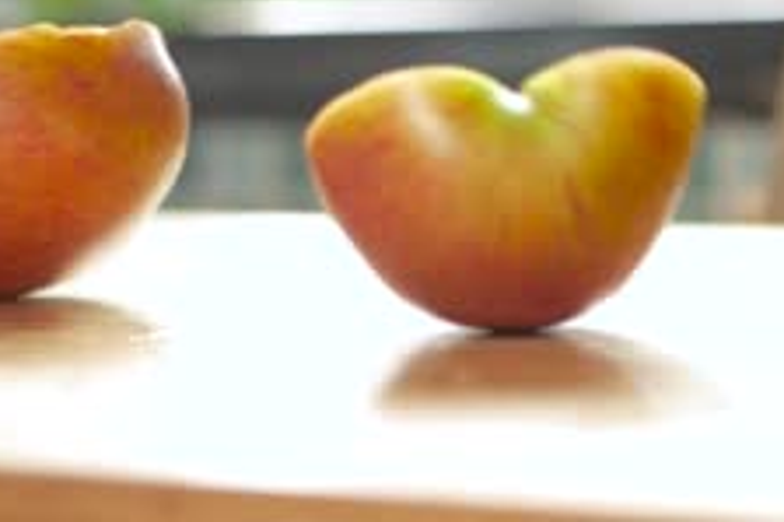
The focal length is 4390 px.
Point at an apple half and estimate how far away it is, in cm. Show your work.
Pixel: (509, 180)
Edge pixels: (327, 204), (691, 152)
Apparent span = √((691 − 327)² + (204 − 152)²) = 368 px
Actual span ≈ 7.1 cm
Distance from the camera = focal length × actual span ÷ apparent span = 4390 × 7.1 ÷ 368 = 84.7 cm
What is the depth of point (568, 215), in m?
0.848
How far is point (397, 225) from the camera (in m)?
0.855
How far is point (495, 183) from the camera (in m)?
0.843
